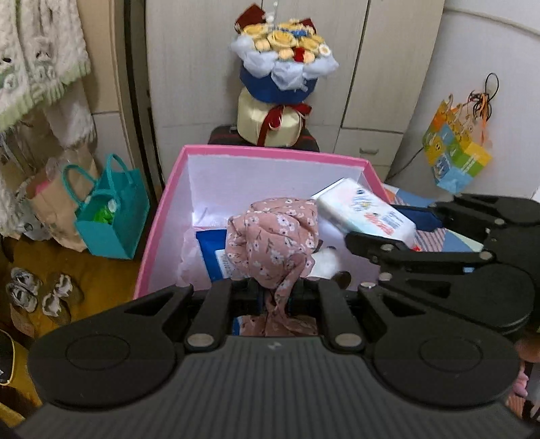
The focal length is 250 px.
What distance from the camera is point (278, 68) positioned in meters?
0.480

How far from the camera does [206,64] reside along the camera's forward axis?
678mm

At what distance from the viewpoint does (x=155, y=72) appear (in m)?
0.654

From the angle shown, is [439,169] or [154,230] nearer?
[154,230]

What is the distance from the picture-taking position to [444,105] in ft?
2.186

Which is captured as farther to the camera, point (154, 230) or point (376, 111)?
point (376, 111)

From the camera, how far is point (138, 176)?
83.6 cm

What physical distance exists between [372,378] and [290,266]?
6.4 cm

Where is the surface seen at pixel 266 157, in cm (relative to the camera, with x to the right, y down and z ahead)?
(-0.7, -5.3, 25.8)

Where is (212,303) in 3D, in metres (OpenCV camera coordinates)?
(-0.020, 0.032, 0.079)

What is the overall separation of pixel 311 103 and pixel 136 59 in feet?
2.123

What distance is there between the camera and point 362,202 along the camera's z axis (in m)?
0.189

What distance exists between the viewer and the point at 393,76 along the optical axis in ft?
2.606

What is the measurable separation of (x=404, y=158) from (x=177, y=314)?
1.212m

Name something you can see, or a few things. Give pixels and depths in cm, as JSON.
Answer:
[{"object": "bunched pink floral cloth", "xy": [271, 236], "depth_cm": 10.6}]

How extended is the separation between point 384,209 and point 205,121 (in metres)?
0.777

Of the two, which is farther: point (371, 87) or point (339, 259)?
point (371, 87)

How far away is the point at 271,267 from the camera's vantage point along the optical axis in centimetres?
10.4
